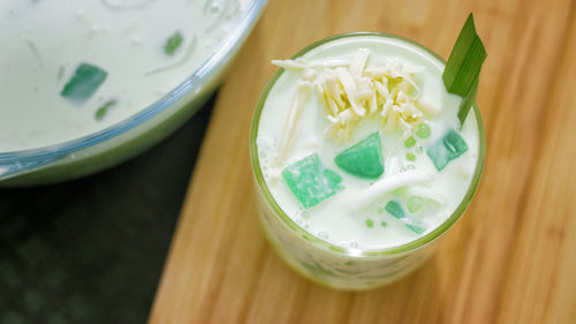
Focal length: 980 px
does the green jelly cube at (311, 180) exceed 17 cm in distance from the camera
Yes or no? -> Yes.
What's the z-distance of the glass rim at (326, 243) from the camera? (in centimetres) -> ~33 cm.
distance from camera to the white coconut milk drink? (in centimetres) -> ~33 cm.
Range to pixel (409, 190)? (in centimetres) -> ~33 cm.
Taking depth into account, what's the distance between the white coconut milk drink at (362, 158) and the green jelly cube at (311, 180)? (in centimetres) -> ~2 cm.
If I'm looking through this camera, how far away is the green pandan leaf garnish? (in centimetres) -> ~33 cm.
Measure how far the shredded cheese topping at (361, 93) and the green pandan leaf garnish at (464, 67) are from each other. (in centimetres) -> ~4 cm.
